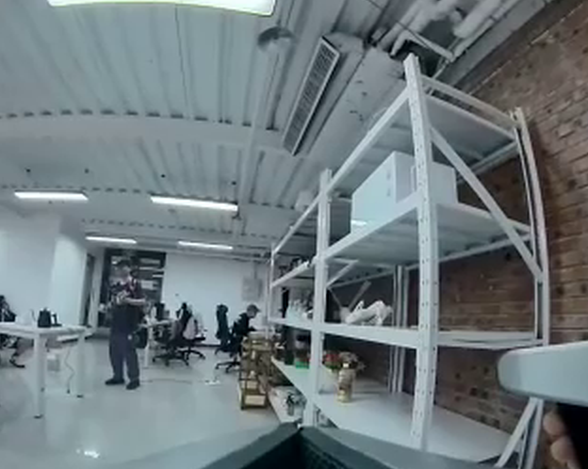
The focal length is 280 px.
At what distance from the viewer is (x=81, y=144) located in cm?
298.9

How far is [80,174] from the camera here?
12.080 ft

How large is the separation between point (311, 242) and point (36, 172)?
424.7cm

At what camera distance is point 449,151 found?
0.875m

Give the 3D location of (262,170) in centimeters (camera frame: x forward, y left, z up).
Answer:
(375.1, 40.5, 84.9)

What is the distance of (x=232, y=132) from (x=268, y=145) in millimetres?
378

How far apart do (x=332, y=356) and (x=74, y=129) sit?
128.91 inches

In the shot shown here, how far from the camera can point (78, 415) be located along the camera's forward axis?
182.8 centimetres

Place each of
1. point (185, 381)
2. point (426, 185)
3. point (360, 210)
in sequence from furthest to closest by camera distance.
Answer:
point (185, 381) > point (360, 210) > point (426, 185)

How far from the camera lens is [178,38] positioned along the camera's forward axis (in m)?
1.823

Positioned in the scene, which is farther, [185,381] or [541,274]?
[185,381]

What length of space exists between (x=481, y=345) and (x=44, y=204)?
6425 mm

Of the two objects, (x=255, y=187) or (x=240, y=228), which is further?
(x=240, y=228)

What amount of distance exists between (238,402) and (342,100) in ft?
10.358

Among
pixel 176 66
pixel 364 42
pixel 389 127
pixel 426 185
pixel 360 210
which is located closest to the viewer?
pixel 426 185

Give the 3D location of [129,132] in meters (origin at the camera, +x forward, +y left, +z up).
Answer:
(2.584, 1.612, 1.057)

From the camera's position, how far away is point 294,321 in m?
2.106

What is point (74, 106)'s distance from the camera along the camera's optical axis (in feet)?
7.775

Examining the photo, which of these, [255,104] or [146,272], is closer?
[255,104]

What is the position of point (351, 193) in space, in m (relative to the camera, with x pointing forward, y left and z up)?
(1.802, -0.362, 0.268)

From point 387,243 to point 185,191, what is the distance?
12.351 feet

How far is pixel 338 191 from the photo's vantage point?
70.43 inches

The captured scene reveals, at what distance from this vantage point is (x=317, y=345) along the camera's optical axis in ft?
5.051
